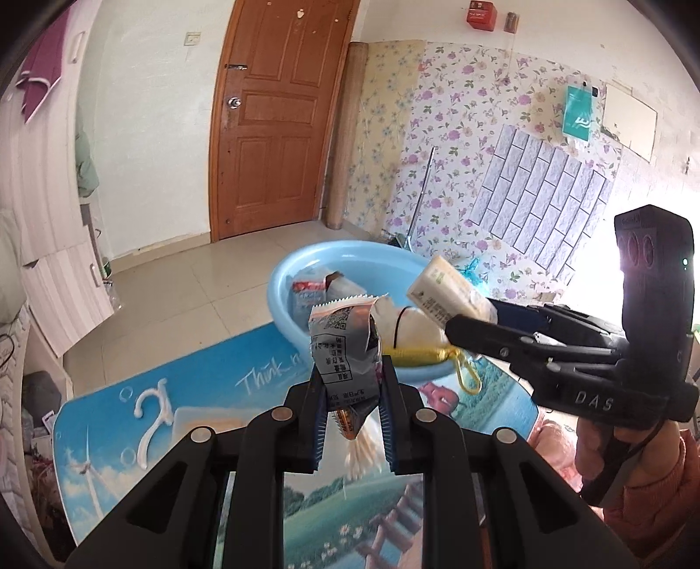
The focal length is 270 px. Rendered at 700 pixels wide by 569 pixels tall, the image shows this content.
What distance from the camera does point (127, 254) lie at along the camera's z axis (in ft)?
3.77

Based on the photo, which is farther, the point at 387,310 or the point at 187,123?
the point at 187,123

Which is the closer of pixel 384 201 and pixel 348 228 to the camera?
pixel 384 201

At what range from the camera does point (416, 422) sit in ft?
0.24

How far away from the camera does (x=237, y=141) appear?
1313mm

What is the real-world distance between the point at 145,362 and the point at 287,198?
4.706 ft

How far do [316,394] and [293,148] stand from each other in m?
1.87

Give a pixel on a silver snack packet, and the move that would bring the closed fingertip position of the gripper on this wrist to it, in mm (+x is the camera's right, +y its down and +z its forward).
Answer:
(343, 350), offset (-3, -14, -33)

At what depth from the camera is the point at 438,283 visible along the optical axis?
0.493 feet

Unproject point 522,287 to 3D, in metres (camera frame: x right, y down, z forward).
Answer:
(0.919, -0.032, 1.239)

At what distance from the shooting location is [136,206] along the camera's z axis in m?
1.08

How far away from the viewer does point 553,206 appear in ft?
3.25

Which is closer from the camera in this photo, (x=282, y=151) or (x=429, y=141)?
(x=429, y=141)

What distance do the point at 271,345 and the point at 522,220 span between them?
1.34 m

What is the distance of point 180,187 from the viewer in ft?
4.03

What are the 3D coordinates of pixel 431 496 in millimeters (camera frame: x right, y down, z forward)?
(19, 49, 49)

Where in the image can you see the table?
(174, 403)

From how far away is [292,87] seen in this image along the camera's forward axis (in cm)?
130.6

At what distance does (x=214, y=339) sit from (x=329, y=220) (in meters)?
1.34
